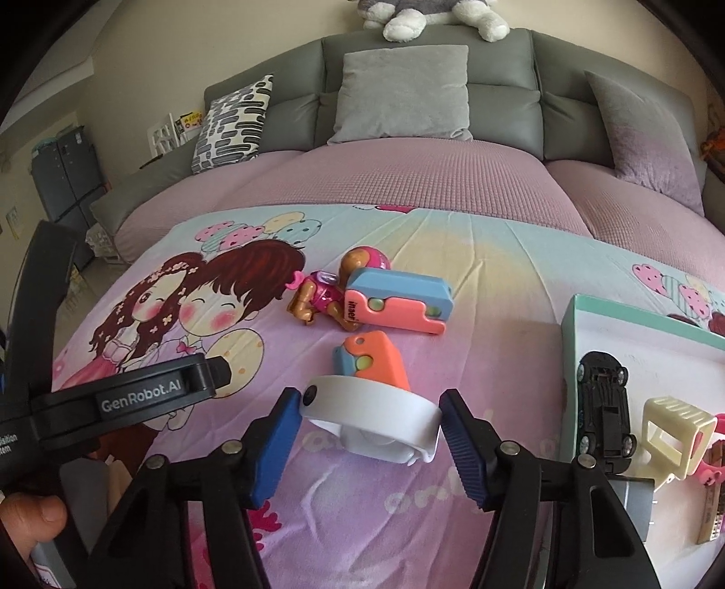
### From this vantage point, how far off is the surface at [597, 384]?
~11.3 centimetres

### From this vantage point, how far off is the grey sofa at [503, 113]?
~58.7 centimetres

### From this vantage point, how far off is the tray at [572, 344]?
~13.5 centimetres

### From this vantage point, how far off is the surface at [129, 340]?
~23.1 centimetres

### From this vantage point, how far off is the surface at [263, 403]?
~17.1 centimetres

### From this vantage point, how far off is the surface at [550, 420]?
~13.2 centimetres

